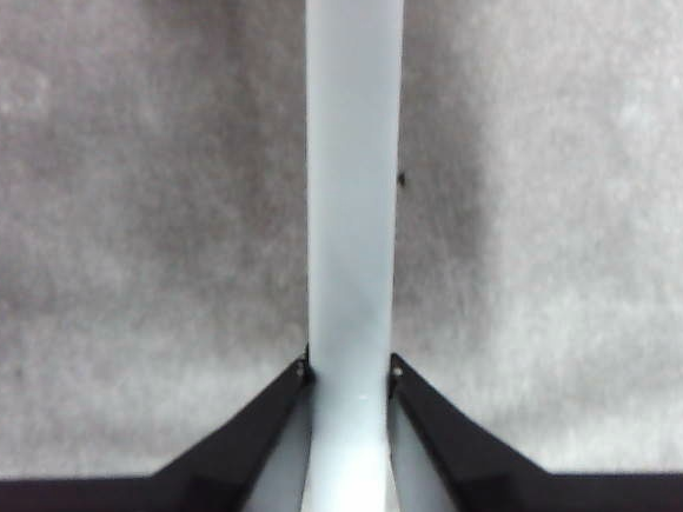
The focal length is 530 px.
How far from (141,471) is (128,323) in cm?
4.2

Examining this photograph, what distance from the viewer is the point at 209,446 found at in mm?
87

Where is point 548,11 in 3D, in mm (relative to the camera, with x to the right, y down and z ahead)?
(59, -70, 154)

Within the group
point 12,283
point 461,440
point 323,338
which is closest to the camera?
point 461,440

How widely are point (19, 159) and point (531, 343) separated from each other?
151mm

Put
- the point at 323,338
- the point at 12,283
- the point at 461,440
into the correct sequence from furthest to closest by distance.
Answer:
the point at 12,283 → the point at 323,338 → the point at 461,440

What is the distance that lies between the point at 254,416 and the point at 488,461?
0.137 ft

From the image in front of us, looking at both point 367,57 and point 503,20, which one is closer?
point 367,57

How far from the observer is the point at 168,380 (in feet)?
0.492

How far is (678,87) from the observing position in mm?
158

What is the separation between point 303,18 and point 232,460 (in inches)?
4.65

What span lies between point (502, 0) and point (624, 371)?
0.115m

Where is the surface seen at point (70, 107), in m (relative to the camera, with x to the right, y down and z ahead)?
(-0.072, -0.039, 0.144)

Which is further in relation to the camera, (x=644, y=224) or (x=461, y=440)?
(x=644, y=224)

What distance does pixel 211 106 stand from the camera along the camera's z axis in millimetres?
148

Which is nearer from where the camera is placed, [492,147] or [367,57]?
[367,57]

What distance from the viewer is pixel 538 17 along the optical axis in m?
0.154

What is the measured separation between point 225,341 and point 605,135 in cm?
12.5

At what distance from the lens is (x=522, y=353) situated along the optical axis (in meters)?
0.158

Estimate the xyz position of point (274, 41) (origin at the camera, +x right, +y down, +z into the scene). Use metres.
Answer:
(-0.018, -0.059, 0.148)

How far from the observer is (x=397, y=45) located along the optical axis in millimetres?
102

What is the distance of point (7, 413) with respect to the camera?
0.146 metres

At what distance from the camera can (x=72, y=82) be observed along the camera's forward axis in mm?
144
